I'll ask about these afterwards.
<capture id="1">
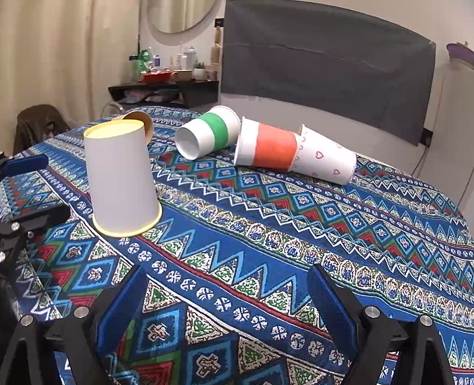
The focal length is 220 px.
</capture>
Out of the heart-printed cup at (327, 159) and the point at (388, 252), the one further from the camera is the heart-printed cup at (327, 159).
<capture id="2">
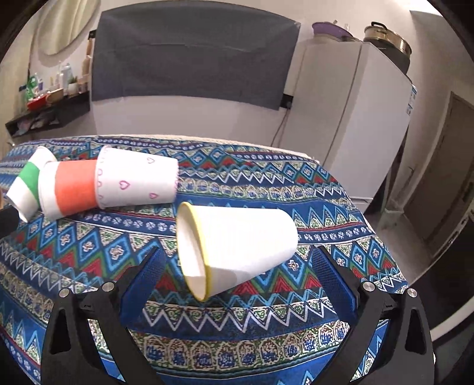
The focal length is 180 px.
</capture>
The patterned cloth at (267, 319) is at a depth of 12.7cm.
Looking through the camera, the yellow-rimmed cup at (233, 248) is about 11.2cm away.
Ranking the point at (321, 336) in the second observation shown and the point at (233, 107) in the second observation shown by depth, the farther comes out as the point at (233, 107) in the second observation shown.
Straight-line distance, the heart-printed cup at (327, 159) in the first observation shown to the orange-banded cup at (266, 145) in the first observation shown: 8.5cm.
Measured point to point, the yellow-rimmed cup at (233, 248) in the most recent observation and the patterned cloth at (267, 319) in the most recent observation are 7.7cm apart.
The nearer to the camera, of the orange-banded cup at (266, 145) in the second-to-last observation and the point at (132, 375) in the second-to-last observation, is the point at (132, 375) in the second-to-last observation.
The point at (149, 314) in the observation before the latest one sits 11.8cm from the camera.
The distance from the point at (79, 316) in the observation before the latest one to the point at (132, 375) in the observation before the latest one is 6.1cm.
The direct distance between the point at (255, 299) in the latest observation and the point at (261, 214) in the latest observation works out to 7.7cm.
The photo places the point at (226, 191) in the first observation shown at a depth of 25.6cm.
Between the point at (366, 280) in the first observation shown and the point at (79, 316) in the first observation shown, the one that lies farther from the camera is the point at (366, 280) in the first observation shown.
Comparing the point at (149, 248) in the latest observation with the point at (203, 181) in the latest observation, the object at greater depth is the point at (203, 181) in the latest observation.
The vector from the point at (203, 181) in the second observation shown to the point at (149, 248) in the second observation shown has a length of 13.1cm.
